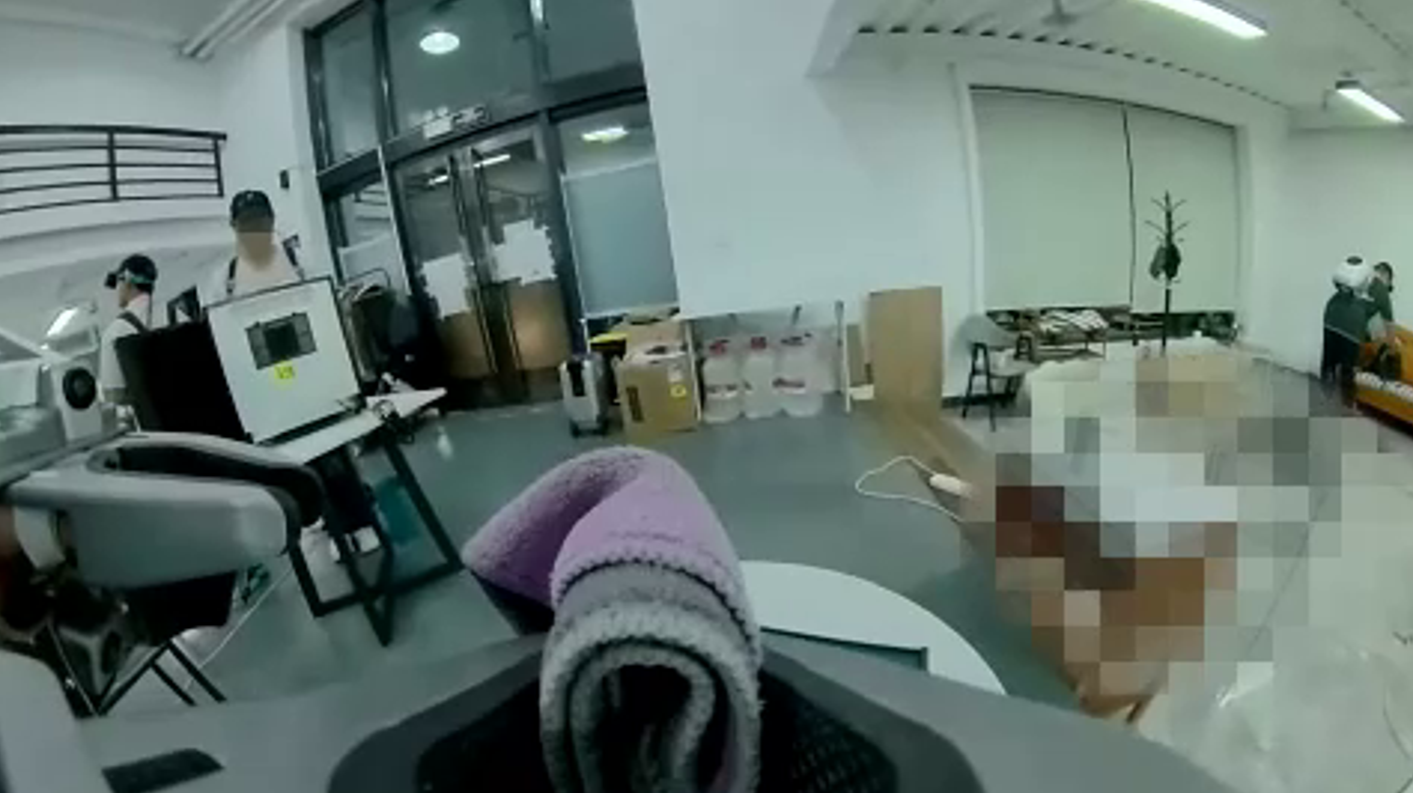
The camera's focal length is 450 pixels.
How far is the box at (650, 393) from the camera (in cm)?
290.8
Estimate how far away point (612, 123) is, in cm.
322.5
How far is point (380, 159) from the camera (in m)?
3.487
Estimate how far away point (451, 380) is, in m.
4.098
